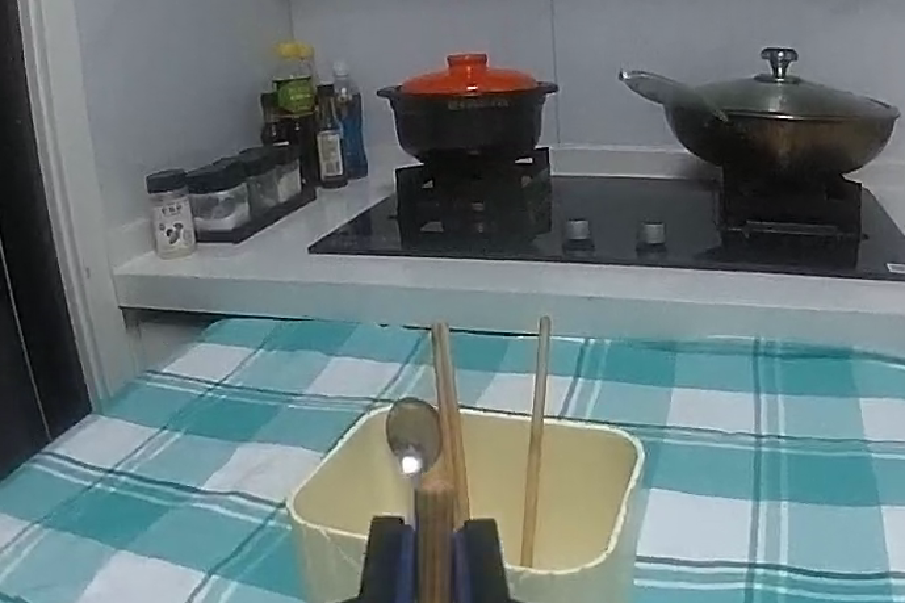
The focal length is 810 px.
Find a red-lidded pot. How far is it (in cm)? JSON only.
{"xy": [466, 113], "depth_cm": 102.0}
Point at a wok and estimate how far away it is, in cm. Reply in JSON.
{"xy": [772, 125], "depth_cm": 84.1}
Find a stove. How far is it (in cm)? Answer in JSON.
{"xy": [524, 214], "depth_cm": 105.2}
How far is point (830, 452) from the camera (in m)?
0.591
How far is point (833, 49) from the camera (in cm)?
111.7
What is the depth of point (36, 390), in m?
1.051
